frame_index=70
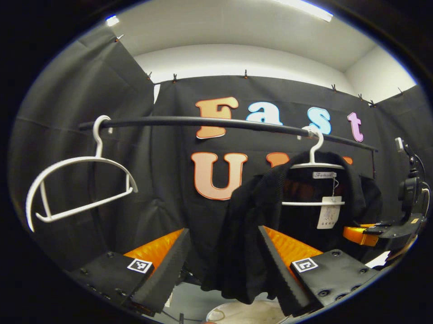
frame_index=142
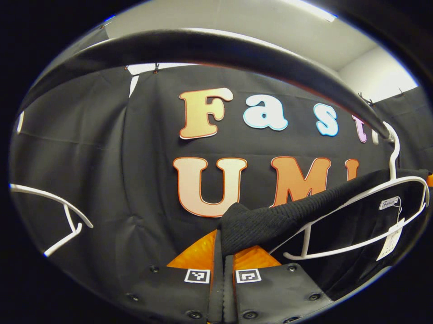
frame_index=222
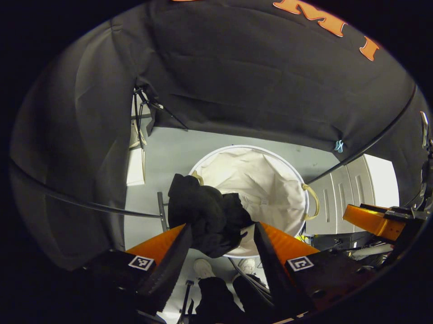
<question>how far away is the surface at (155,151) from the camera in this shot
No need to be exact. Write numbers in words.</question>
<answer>eight hundred ninety-three millimetres</answer>
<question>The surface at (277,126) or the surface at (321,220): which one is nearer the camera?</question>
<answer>the surface at (321,220)</answer>
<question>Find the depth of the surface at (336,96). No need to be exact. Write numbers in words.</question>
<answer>five hundred eighty-nine millimetres</answer>
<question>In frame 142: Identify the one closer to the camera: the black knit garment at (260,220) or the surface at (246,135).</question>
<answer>the black knit garment at (260,220)</answer>
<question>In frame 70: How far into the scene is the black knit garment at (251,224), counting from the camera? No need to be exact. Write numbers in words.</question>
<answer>three hundred two millimetres</answer>
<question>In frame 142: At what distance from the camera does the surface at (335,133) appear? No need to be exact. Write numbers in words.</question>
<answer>six hundred thirty-five millimetres</answer>
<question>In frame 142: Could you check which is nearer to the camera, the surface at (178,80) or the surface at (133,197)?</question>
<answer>the surface at (133,197)</answer>
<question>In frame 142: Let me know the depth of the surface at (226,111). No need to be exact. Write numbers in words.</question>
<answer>six hundred ninety-three millimetres</answer>
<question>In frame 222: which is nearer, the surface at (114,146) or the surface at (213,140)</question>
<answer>the surface at (114,146)</answer>
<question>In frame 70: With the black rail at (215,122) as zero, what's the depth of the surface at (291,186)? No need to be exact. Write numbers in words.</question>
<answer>forty-nine millimetres</answer>
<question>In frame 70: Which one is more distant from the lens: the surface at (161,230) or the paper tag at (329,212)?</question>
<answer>the surface at (161,230)</answer>
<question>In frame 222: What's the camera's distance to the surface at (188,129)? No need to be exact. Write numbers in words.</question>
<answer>one thousand twenty-nine millimetres</answer>
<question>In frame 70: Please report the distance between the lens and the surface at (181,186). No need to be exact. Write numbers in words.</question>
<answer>nine hundred forty-seven millimetres</answer>
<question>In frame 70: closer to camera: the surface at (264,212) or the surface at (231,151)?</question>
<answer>the surface at (264,212)</answer>
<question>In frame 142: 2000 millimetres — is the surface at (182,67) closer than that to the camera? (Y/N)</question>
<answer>Y</answer>
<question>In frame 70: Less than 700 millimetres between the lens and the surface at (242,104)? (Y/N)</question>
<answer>N</answer>
